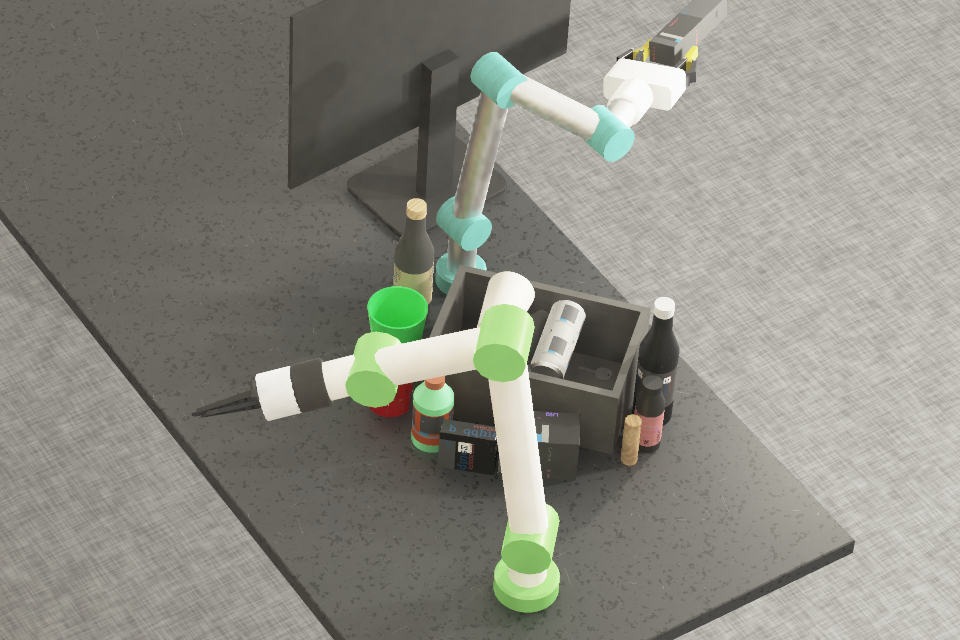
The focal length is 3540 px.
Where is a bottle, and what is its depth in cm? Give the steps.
Location: (415, 254)
Endpoints: (394, 259), (433, 261)
Span in pixels = sqrt((433 - 394)^2 + (261 - 259)^2) = 39 px
Physical span ≈ 5.9 cm
Depth = focal length * physical span / span in pixels = 3540 * 5.9 / 39 = 535.5 cm
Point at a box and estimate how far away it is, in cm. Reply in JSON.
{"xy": [686, 31], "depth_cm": 552.3}
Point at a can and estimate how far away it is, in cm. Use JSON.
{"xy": [558, 339], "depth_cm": 528.5}
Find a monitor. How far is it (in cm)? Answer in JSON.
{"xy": [401, 88], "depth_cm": 548.8}
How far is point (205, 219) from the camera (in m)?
5.614
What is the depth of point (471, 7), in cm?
548.3
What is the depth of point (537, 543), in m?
4.964
